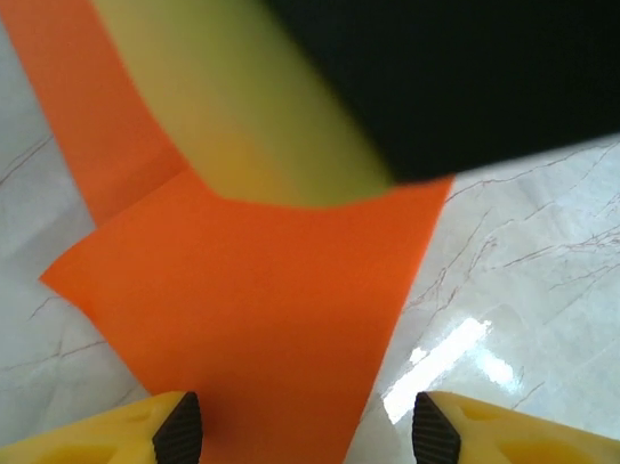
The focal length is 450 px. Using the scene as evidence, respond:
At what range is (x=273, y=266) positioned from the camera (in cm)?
10.9

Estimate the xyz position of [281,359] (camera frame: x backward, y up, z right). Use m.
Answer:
(-0.107, -0.031, -0.007)

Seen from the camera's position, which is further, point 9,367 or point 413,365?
point 413,365

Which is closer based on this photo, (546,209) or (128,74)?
(128,74)

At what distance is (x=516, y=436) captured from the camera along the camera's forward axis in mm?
69

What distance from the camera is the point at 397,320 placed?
115 millimetres

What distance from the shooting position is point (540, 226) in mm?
130

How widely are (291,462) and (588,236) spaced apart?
0.106 metres

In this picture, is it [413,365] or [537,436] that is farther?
[413,365]

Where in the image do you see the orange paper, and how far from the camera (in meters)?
[252,311], 0.106 meters

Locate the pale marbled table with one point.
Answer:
(548, 311)

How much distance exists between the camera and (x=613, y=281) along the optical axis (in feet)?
0.439

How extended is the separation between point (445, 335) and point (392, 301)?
0.70 inches

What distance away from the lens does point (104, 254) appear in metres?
0.100

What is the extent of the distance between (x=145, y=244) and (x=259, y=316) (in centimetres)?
3.1

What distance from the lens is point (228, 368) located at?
0.339ft

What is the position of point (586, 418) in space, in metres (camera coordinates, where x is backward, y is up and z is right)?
(-0.125, -0.053, 0.078)

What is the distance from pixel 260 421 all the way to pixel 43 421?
4.7 centimetres

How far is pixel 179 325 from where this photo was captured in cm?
10.2
